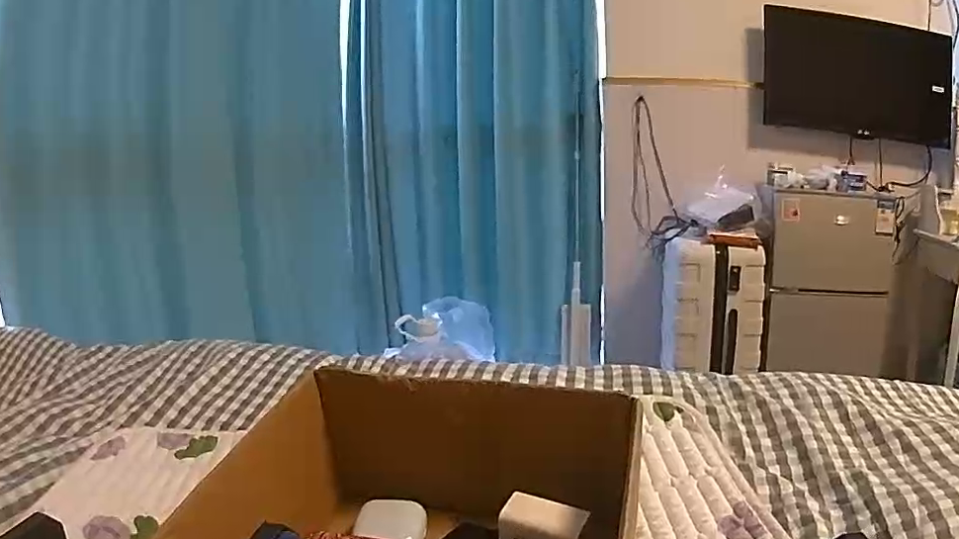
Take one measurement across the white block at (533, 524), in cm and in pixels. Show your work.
Real span: about 4.7 cm
Edge pixels: (499, 515), (579, 537)
Span in the image = sqrt((579 - 499)^2 + (537 - 515)^2) = 83 px
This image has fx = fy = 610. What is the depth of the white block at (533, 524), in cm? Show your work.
Depth = focal length * real span / span in the image = 610 * 4.7 / 83 = 34.5 cm
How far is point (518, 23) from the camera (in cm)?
195.1
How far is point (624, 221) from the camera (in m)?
2.084
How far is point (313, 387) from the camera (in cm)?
37.2
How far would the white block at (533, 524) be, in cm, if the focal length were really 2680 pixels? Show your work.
Depth = focal length * real span / span in the image = 2680 * 4.7 / 83 = 151.8 cm
